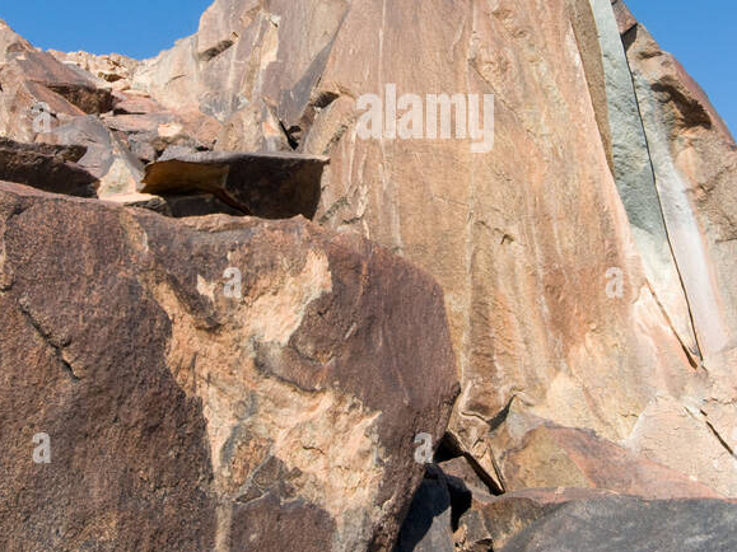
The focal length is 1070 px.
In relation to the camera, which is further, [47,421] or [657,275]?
[657,275]

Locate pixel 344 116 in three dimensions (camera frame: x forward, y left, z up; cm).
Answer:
(1025, 23, 154)

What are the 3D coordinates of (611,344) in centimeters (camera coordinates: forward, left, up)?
(966, -220, -61)

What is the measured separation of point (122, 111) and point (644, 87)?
30.8 ft

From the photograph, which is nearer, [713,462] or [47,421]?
[47,421]

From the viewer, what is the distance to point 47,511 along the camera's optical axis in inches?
159

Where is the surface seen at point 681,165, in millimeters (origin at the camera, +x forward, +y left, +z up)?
(11192, -3335, 1171)

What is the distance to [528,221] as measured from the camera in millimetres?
9689

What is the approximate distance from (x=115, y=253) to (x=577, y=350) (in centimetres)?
587

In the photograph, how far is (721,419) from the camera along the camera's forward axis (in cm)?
956

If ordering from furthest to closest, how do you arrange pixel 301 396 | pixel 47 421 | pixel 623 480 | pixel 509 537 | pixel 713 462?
pixel 713 462 > pixel 623 480 > pixel 509 537 > pixel 301 396 > pixel 47 421

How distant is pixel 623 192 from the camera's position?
1056 cm

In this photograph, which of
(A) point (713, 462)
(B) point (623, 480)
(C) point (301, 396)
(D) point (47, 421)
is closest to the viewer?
(D) point (47, 421)

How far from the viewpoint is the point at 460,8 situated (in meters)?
10.3

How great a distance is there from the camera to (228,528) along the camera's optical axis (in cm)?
460

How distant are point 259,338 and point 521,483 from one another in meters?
3.51

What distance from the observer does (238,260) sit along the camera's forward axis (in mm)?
5021

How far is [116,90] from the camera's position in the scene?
67.2 ft

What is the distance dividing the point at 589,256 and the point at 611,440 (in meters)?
1.81

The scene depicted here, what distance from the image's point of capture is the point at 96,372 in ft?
14.0

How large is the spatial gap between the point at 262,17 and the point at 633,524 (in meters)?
15.0

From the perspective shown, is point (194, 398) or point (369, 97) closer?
point (194, 398)

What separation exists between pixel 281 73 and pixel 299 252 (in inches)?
377
